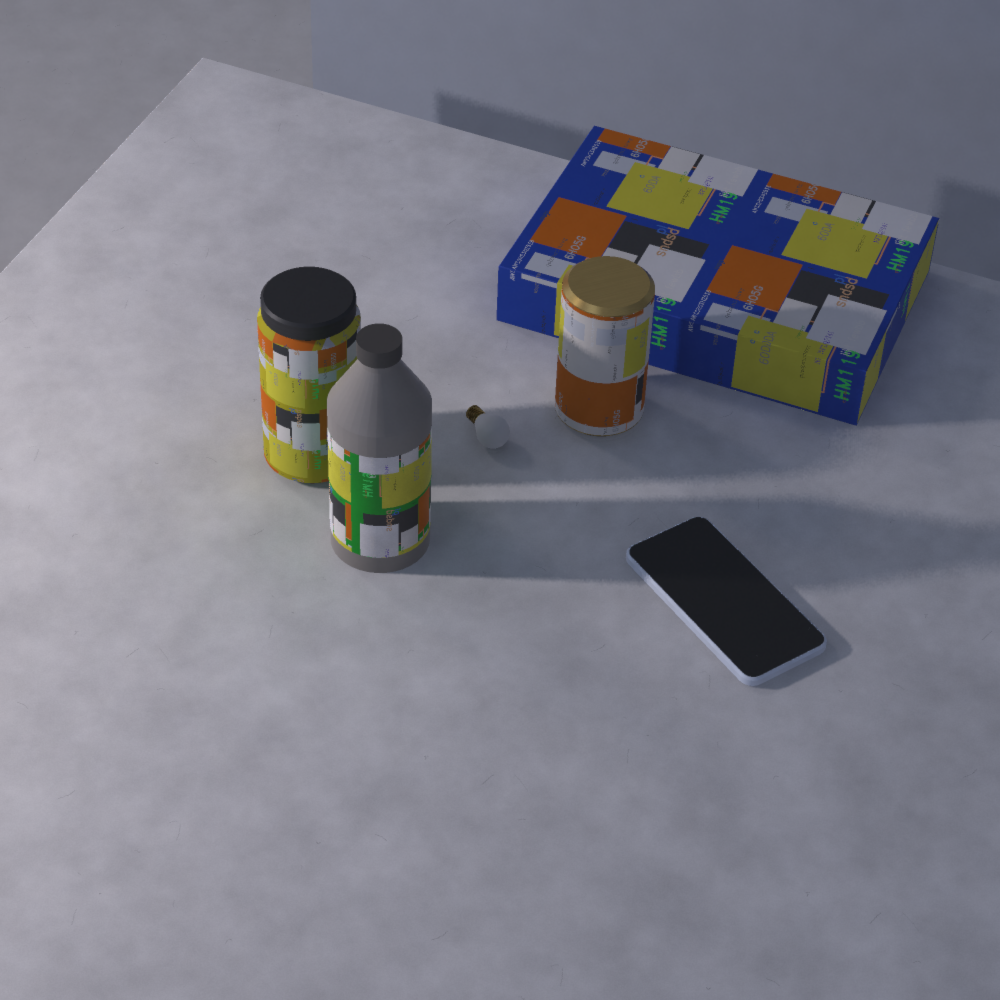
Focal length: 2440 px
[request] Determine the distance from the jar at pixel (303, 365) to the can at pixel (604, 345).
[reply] around 0.2 metres
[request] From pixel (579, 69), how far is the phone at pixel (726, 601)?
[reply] around 0.8 metres
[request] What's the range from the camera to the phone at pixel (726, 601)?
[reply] around 1.7 metres
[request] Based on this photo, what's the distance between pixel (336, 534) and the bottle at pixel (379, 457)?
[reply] around 0.1 metres
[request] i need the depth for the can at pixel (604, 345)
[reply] around 1.7 metres
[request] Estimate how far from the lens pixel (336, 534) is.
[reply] around 1.7 metres
